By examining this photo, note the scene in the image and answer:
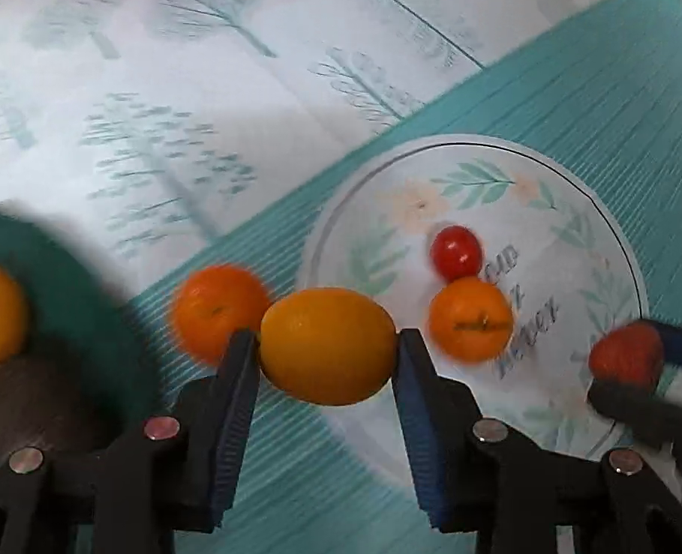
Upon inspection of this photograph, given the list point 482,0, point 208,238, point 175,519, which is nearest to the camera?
point 175,519

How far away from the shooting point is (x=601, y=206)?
25.0cm

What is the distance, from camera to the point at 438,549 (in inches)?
7.36

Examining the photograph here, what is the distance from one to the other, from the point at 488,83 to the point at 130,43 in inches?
9.69

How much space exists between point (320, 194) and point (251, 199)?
0.036 meters

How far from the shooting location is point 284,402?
205 millimetres

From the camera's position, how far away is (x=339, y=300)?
0.120 metres

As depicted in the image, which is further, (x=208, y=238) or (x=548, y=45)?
(x=548, y=45)

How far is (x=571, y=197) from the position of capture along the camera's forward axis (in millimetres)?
251

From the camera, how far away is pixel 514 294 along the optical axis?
22.9 centimetres

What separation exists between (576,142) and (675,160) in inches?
3.79

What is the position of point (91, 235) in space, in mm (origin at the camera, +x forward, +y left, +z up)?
(221, 133, 20)

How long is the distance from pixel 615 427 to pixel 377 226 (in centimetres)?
17.2

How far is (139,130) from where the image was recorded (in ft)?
0.799

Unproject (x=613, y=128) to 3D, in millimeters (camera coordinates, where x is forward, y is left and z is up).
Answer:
(272, -194, 99)

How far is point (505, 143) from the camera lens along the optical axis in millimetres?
258

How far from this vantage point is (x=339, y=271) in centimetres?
22.6

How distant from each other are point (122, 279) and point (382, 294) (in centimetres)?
13.0

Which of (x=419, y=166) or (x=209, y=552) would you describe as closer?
(x=209, y=552)

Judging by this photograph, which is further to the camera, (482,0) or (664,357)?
(482,0)

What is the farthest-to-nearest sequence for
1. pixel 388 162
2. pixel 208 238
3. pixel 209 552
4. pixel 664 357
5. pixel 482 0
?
pixel 482 0 > pixel 388 162 > pixel 208 238 > pixel 209 552 > pixel 664 357

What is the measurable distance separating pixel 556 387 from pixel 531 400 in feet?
0.052

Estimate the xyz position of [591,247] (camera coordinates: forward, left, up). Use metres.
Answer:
(0.241, -0.146, 0.014)
